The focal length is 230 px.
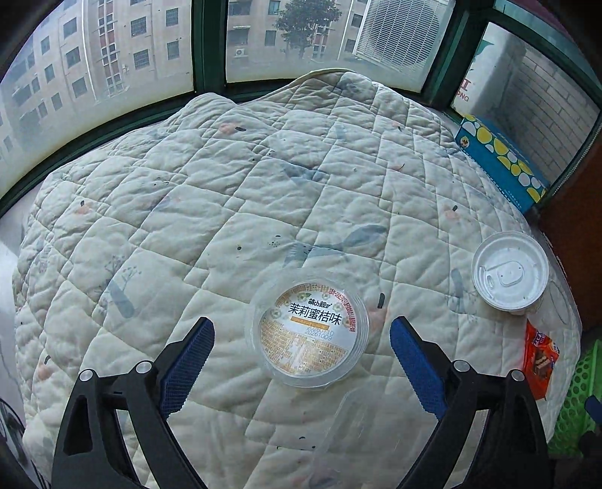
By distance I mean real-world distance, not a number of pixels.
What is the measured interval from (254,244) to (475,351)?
0.744 ft

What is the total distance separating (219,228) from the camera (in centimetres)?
18.9

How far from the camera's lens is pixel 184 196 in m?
0.201

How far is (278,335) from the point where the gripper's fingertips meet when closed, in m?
0.017

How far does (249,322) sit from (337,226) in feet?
0.371

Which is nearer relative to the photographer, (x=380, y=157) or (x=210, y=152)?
(x=210, y=152)

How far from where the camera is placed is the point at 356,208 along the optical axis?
22.1 centimetres

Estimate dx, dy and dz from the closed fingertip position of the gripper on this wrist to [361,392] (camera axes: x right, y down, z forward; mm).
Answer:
(42, 60, 6)

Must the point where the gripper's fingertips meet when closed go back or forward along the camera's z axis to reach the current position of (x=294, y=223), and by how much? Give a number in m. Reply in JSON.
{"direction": "forward", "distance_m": 0.071}

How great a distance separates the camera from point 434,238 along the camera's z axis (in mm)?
217

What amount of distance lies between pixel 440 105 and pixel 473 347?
709 mm

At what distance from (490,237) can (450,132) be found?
12.08 inches

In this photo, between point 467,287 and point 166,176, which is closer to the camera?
point 467,287

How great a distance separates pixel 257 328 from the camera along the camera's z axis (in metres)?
0.130

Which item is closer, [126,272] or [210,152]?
[126,272]

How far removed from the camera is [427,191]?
257mm

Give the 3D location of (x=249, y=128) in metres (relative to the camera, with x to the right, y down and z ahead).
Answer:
(-0.064, -0.160, 0.255)

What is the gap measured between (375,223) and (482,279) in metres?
0.142

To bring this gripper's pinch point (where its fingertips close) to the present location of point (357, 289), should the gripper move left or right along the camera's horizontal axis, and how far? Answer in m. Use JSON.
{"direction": "right", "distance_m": 0.045}

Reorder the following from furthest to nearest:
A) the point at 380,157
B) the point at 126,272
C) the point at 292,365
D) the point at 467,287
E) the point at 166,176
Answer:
the point at 380,157
the point at 166,176
the point at 467,287
the point at 126,272
the point at 292,365

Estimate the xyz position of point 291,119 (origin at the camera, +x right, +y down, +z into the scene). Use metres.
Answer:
(-0.013, -0.199, 0.296)

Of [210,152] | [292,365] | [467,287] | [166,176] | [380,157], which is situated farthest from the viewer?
[380,157]

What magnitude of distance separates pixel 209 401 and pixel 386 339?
0.134m

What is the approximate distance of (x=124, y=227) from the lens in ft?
0.573

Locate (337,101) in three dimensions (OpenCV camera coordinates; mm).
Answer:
(65, -270, 337)

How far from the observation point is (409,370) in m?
0.085

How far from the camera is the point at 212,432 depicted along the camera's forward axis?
110mm
